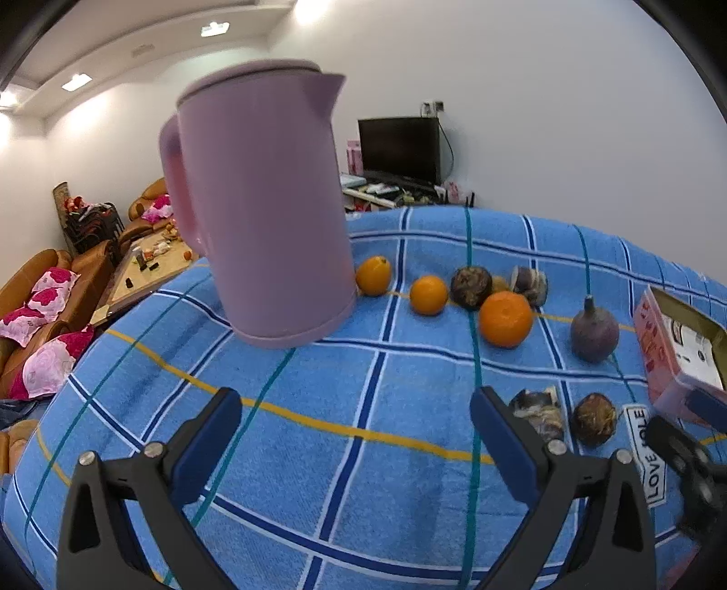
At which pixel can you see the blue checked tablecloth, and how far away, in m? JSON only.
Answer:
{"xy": [373, 400], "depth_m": 0.186}

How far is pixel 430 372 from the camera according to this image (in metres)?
0.200

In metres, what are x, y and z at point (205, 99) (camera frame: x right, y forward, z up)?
(-0.098, 0.122, 0.138)

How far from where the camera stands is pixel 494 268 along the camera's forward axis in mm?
277

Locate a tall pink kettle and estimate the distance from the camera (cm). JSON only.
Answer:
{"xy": [264, 204], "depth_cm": 17.4}

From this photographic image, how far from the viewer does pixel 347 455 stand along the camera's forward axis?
154mm

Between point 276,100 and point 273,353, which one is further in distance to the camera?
point 273,353

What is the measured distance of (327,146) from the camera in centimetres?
18.2

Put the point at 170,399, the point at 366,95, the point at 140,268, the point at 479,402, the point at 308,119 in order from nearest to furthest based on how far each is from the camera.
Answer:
1. the point at 479,402
2. the point at 308,119
3. the point at 170,399
4. the point at 140,268
5. the point at 366,95

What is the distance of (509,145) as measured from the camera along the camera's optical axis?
43.68 inches

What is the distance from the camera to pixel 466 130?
1.283 metres

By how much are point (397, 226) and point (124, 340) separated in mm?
333

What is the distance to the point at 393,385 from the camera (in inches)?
7.69

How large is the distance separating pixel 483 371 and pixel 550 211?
4.525 feet

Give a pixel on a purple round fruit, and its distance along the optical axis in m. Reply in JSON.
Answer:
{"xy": [594, 332], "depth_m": 0.168}

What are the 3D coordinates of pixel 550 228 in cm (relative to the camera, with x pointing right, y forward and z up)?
(24.2, 27.2, 10.2)

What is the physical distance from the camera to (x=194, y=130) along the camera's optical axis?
0.138 meters

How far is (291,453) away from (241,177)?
18.3 cm

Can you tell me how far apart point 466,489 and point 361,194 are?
192.0 centimetres

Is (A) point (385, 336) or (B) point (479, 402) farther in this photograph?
(A) point (385, 336)
